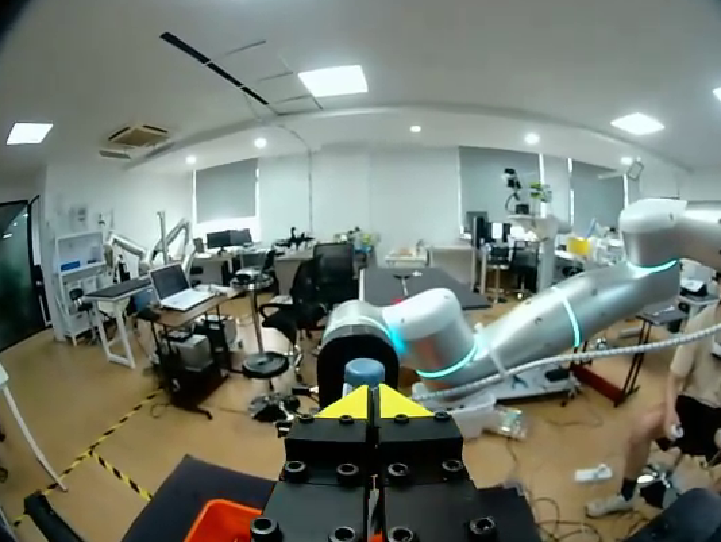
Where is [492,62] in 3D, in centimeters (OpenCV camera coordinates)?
(111.1, -182.1, 180.4)

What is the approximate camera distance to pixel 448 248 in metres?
4.65

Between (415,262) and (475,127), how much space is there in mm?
2217

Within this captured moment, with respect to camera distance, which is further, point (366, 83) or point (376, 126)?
point (376, 126)

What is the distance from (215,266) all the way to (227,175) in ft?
6.18

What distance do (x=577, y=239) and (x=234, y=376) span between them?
470.2cm

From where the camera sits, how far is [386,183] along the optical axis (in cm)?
478.4

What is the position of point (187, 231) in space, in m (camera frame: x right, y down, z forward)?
(-1.913, -0.442, 2.729)

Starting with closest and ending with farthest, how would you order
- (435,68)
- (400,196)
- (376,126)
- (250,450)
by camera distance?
(250,450) < (435,68) < (376,126) < (400,196)

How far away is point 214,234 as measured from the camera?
5.17 m

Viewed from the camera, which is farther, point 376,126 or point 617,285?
point 376,126

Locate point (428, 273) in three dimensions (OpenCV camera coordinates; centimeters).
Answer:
(55.5, 2.1, 229.6)

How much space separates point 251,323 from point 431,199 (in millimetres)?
3492

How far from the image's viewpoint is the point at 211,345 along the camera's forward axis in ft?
7.28

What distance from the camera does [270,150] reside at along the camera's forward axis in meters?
4.59

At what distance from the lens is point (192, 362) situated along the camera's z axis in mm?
2035

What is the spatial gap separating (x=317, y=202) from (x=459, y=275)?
279.9 cm

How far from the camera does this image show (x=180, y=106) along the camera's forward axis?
7.419ft

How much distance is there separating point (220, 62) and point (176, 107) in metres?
1.04

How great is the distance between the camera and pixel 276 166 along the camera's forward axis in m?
4.99

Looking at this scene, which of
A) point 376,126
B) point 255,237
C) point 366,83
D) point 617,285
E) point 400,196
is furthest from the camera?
point 255,237

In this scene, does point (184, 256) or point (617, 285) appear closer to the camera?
point (617, 285)

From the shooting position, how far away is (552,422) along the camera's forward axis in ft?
4.37
